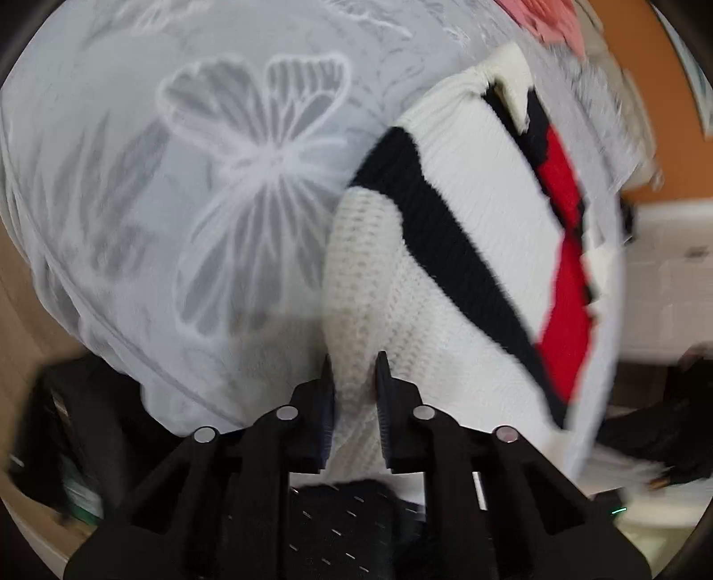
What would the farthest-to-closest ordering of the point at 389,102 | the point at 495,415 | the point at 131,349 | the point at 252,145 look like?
the point at 495,415 → the point at 389,102 → the point at 252,145 → the point at 131,349

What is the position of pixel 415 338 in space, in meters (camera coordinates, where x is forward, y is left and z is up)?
(0.154, -0.036, -0.024)

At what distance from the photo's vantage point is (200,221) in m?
0.105

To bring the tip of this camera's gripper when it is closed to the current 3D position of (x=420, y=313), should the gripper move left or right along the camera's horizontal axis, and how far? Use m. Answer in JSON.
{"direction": "right", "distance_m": 0.039}

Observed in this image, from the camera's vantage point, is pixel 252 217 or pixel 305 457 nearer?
pixel 305 457

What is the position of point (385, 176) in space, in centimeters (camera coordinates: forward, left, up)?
(13.7, -1.7, 6.5)

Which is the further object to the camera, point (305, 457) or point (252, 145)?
point (252, 145)

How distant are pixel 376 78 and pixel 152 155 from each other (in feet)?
0.512

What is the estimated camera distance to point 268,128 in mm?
118

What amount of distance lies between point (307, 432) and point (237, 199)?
0.103 metres

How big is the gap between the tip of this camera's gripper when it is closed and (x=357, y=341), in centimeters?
1.9

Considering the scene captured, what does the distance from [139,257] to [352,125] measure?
13.7cm

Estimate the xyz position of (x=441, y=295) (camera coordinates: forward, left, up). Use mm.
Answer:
(161, -54, 2)

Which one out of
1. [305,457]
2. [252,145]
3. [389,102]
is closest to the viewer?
[305,457]

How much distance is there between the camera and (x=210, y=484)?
0.172ft

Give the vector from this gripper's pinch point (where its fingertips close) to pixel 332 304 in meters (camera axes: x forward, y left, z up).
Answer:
(-0.008, 0.009, 0.032)

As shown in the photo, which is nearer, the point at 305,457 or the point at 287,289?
the point at 305,457

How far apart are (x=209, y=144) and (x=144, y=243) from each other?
0.057m

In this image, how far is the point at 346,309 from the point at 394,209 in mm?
60

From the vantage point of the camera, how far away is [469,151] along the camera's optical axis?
0.165 m

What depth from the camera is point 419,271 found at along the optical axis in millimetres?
152

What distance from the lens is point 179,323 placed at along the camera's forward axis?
102 mm

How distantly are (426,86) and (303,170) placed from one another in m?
0.146

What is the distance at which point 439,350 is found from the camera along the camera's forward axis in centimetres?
16.4

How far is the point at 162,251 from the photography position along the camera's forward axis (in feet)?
0.322

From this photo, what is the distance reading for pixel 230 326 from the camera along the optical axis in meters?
0.113

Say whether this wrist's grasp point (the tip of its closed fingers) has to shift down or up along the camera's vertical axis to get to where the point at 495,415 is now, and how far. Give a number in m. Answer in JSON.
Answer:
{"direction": "down", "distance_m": 0.076}
